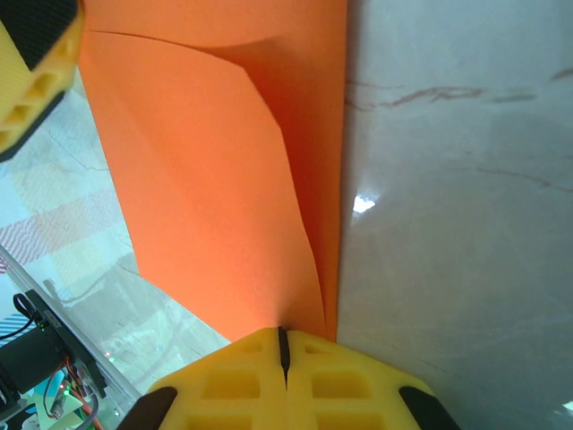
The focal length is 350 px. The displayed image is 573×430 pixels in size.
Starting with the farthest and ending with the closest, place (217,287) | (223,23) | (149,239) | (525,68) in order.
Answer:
(149,239) → (217,287) → (223,23) → (525,68)

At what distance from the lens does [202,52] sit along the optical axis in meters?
0.067

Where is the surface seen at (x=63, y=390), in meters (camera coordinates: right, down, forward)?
(-0.290, 0.230, 0.460)

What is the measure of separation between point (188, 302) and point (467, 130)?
11.0 centimetres

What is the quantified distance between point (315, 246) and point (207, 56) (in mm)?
42

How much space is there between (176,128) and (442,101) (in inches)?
2.36

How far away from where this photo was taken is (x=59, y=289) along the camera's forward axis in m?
0.328

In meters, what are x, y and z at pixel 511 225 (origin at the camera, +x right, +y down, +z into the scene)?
(0.030, 0.001, 0.045)

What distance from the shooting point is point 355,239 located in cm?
6.4

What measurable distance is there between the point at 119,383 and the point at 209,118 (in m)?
0.350

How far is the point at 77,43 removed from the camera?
0.315ft

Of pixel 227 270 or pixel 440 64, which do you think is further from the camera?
pixel 227 270

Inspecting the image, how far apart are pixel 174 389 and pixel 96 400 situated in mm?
461

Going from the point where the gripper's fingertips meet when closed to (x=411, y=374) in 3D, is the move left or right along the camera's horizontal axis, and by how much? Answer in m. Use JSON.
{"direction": "right", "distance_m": 0.024}

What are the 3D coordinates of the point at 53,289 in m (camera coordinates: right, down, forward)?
(-0.234, 0.075, 0.356)

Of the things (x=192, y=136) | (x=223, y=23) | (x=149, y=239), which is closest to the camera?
(x=223, y=23)

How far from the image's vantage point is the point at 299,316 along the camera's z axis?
8.3cm

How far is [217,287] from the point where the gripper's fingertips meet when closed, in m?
0.028

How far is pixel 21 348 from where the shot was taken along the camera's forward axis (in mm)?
405

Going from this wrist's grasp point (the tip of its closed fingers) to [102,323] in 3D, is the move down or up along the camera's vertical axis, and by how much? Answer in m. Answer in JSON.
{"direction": "down", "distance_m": 0.045}

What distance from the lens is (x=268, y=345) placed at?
7.9 cm

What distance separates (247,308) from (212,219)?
28 millimetres

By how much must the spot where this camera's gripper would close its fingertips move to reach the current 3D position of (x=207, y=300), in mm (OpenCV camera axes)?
(-26, -8, 22)

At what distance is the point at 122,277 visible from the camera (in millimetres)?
173

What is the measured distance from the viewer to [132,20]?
7.7cm

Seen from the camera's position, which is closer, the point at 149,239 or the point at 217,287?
the point at 217,287

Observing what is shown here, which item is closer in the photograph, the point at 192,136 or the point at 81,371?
the point at 192,136
